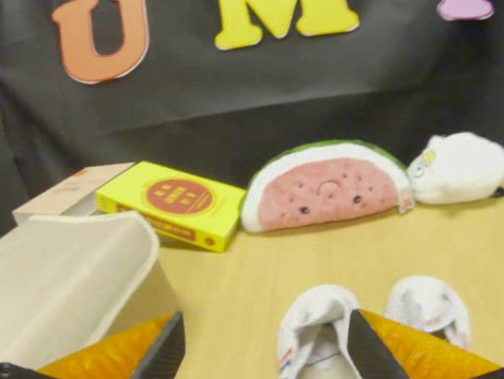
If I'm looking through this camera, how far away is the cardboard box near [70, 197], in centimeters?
~57.3 cm
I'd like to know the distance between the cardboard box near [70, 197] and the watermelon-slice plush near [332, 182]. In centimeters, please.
~49.4 cm
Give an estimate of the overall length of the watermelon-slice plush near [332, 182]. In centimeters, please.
~27.6 cm
